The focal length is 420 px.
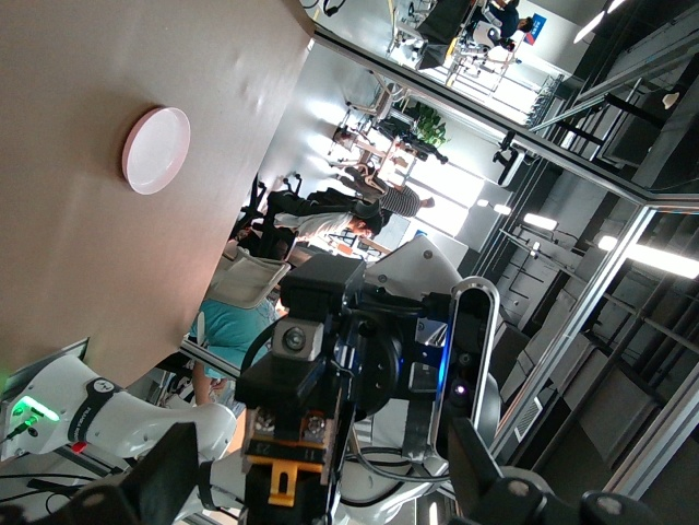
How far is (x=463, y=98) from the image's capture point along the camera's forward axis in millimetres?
1300

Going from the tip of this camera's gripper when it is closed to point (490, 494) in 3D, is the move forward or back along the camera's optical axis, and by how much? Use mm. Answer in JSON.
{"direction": "back", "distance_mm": 61}

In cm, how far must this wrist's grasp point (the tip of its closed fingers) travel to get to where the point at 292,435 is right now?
2.1

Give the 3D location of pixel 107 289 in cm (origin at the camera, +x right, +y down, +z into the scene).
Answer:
(-55.0, 4.9, 94.2)

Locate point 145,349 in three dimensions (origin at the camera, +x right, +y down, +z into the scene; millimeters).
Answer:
(-638, 253, 1297)

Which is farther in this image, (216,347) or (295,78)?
(216,347)

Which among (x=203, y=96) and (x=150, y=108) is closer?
(x=150, y=108)

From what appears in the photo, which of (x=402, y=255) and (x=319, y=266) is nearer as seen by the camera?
(x=319, y=266)

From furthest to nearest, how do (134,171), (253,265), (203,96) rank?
1. (253,265)
2. (203,96)
3. (134,171)

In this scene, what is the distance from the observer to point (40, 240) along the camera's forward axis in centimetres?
68.7

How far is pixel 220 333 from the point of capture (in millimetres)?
1833

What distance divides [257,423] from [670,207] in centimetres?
131.2

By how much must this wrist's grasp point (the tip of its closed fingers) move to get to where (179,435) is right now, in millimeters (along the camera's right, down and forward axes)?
(-46, -7, -28)

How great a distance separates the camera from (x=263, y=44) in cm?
107.6

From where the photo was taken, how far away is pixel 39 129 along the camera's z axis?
59.0cm

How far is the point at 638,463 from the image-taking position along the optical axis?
2.821 ft

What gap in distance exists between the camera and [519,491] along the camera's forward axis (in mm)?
101

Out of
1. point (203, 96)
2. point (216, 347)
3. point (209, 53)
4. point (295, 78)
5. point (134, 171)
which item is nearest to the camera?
point (134, 171)

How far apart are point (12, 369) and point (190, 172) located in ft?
1.80

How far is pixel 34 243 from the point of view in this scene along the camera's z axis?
67.8 cm

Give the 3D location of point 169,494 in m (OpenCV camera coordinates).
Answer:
(-0.055, 0.068, 0.126)

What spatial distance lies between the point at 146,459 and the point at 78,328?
950 millimetres

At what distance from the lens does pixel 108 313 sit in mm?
995

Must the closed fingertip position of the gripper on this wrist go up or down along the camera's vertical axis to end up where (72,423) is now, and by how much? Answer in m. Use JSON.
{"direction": "down", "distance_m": 0.244}

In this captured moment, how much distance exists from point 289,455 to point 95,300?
915mm

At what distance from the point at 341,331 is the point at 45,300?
790mm

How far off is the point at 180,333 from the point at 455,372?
4.761ft
